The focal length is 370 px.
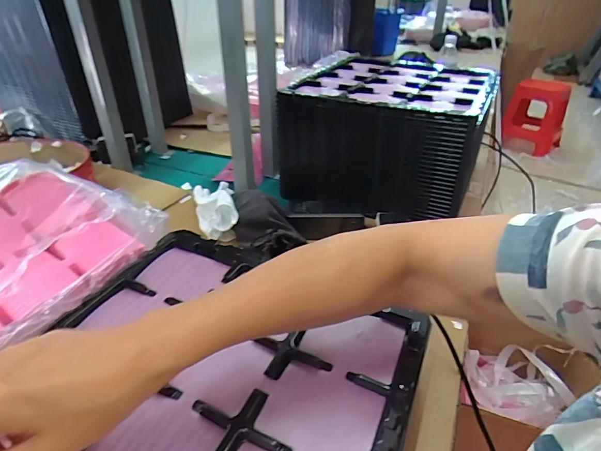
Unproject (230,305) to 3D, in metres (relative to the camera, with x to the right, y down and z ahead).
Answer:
(-0.048, 0.055, 0.257)

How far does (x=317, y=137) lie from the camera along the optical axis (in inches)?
27.47

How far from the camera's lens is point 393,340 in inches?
14.82

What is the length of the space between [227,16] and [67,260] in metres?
0.429

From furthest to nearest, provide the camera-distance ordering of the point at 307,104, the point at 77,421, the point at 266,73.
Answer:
the point at 266,73 > the point at 307,104 > the point at 77,421

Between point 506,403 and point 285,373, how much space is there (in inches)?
23.88

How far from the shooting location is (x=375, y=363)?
366 millimetres

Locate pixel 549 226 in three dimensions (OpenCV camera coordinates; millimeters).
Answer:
(166, 0, 249)

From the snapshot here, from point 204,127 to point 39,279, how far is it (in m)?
0.742

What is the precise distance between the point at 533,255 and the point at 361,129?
43.0 cm

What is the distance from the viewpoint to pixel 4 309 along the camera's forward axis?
15.50 inches

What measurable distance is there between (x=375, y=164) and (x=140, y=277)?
0.431 meters

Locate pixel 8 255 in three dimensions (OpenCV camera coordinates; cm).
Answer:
(-35.1, 3.6, 45.0)

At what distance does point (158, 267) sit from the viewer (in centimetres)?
45.2

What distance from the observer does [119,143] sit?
0.836 m

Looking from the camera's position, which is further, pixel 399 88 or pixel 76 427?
pixel 399 88

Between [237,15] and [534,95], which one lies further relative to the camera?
[534,95]

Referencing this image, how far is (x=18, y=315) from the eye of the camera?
0.393 metres

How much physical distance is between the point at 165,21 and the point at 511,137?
226.4cm

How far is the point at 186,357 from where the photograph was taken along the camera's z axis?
23.9 centimetres

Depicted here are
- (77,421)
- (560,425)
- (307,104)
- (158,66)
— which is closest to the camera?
(77,421)

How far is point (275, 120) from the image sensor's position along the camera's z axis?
2.322ft

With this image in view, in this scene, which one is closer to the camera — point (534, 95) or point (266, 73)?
point (266, 73)
